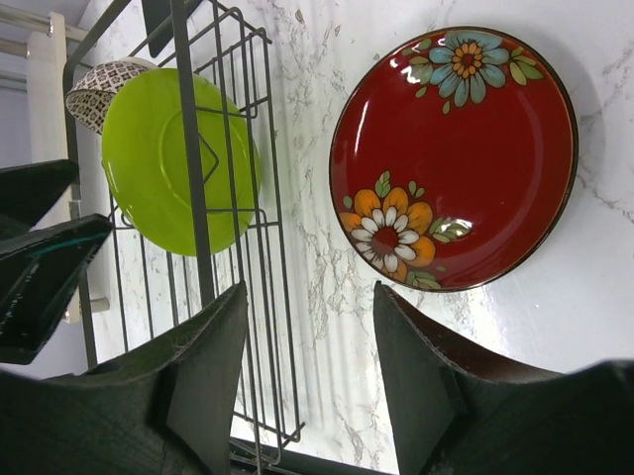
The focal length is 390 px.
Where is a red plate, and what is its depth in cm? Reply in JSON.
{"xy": [454, 148], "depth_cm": 24.0}
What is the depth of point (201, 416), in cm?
8.7
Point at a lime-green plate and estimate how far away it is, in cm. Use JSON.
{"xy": [144, 153], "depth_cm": 26.9}
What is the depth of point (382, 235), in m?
0.276
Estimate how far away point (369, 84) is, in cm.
26.5
